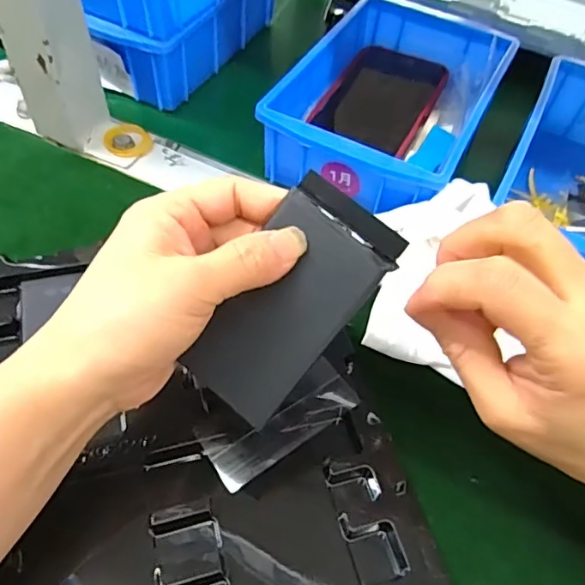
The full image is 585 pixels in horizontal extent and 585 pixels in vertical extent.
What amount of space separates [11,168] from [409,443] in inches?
12.90

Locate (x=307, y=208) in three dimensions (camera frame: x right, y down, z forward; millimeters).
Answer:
(7, -37, 235)

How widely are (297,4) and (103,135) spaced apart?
42.9cm

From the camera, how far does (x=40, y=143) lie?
407 millimetres

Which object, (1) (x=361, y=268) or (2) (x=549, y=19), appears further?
(2) (x=549, y=19)

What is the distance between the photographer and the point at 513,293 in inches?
7.03

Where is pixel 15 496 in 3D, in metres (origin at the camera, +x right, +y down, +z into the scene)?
(-0.106, 0.078, 0.208)

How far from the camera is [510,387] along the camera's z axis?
208 millimetres

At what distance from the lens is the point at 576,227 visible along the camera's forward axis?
15.16 inches

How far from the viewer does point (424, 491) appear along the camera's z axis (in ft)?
0.924

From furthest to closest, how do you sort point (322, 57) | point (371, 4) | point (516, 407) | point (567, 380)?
point (371, 4), point (322, 57), point (516, 407), point (567, 380)

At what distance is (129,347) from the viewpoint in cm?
20.1

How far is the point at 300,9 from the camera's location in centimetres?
72.2

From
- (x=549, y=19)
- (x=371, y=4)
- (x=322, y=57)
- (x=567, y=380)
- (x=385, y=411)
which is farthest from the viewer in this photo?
(x=549, y=19)

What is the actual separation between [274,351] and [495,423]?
0.312 ft

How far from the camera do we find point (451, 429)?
300 mm

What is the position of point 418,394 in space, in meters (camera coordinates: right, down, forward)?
(0.072, 0.058, 0.311)

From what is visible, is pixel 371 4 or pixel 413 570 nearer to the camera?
pixel 413 570

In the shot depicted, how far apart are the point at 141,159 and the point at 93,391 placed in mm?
248

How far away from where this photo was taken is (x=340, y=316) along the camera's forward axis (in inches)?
9.19

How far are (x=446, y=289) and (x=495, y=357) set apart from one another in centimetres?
4.2

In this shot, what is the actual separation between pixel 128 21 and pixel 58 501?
0.320 m

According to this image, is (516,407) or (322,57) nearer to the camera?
(516,407)
